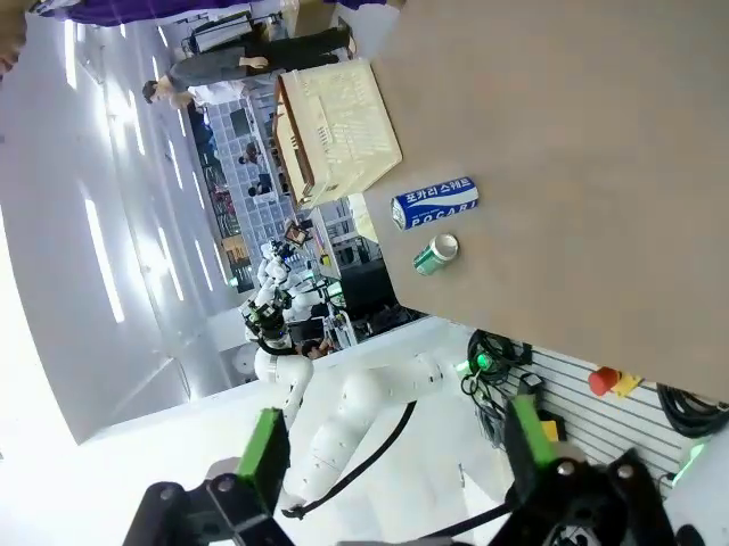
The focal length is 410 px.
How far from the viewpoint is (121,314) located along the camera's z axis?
285.9 centimetres

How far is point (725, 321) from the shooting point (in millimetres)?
256

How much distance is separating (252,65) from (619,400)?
110.90 inches

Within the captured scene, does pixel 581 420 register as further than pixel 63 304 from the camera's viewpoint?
No

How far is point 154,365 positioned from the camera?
10.333 ft

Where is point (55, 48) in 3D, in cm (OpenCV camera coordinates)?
(-272.0, -202.2, 237.9)

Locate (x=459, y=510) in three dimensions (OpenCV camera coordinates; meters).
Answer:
(0.520, 1.326, 2.112)

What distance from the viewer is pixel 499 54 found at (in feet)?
1.397

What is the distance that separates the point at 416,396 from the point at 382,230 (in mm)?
444

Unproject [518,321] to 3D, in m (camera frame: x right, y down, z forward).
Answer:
(0.227, 0.060, 0.602)

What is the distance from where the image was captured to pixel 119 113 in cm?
376.8

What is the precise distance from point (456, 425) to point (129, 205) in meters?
3.632

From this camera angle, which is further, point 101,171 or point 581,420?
point 101,171

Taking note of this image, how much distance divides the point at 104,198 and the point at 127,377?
164.5 cm

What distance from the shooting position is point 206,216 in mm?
5227

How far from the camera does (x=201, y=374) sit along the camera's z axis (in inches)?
170.99

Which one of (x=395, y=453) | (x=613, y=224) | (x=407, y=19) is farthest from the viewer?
(x=395, y=453)

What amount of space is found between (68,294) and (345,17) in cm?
272.4

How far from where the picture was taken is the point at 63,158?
242.0cm

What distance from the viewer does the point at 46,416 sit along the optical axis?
1591mm

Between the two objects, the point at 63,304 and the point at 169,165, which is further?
the point at 169,165

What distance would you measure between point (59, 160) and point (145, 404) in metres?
1.943

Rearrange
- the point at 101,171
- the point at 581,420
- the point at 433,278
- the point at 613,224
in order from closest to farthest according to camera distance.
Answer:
the point at 613,224, the point at 581,420, the point at 433,278, the point at 101,171
